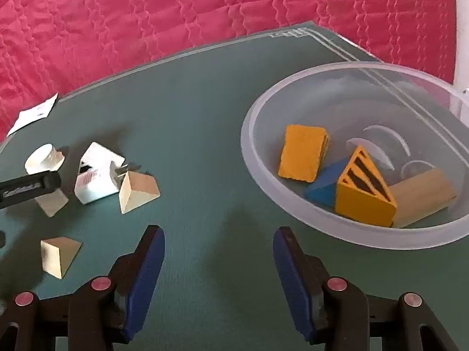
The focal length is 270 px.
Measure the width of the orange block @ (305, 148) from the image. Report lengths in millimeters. 31 mm
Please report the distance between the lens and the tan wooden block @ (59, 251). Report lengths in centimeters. 18.3 cm
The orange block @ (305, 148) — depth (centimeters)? 19.6 cm
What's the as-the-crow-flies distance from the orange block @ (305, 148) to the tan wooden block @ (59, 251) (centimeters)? 21.0 cm
